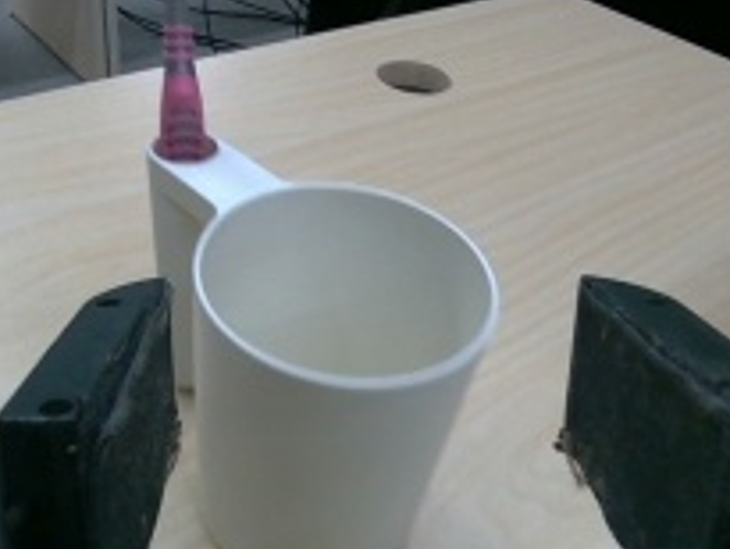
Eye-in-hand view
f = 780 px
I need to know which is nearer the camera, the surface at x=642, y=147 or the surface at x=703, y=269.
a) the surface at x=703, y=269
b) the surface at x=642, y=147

a

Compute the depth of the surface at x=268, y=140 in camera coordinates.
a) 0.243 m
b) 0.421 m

b

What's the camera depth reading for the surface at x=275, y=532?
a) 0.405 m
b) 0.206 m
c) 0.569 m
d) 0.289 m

b

